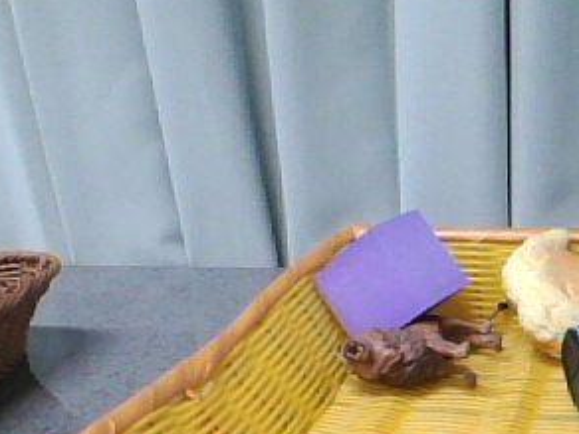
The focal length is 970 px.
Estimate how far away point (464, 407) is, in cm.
55.2
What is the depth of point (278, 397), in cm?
53.7
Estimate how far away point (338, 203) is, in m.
0.801
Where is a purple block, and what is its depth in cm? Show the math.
Location: (399, 268)
Endpoints: (335, 312), (441, 241)
Span in pixels = sqrt((441 - 335)**2 + (312 - 241)**2) = 128 px
True span ~ 7.9 cm
Distance = focal length * true span / span in pixels = 970 * 7.9 / 128 = 59.9 cm
